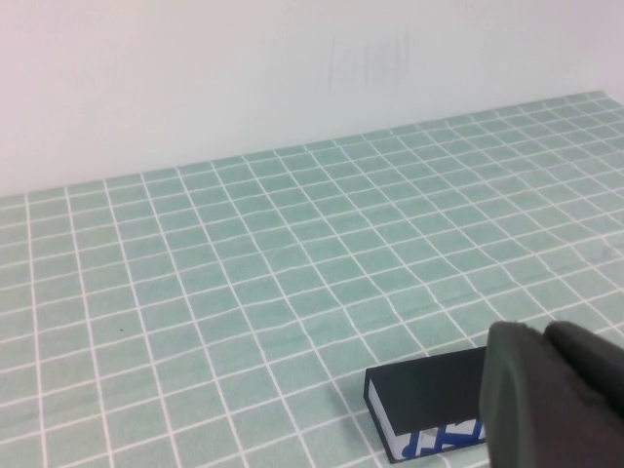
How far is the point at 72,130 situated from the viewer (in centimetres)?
72.2

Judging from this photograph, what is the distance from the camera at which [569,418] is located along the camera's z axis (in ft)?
0.248

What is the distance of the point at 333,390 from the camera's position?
514mm

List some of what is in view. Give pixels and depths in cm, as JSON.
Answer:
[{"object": "pale wall", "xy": [293, 68], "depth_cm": 78.1}]

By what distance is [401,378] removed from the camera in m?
0.482

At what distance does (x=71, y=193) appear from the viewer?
29.70 inches

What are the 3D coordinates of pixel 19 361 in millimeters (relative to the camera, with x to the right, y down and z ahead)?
(-260, 102, 535)

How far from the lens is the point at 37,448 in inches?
18.31

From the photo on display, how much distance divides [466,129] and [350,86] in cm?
21.3

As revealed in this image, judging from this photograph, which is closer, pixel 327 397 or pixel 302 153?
pixel 327 397

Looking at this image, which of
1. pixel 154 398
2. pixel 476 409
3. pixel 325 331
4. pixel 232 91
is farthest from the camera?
pixel 232 91

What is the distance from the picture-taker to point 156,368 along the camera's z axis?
0.532 metres

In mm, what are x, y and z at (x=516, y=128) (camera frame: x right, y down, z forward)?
(324, -187, 929)

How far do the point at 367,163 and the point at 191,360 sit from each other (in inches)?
16.26

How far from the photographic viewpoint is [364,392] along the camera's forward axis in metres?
0.506

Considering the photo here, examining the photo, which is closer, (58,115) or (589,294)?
(589,294)

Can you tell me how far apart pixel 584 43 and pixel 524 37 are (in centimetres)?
12.8

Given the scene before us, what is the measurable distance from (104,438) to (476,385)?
300mm
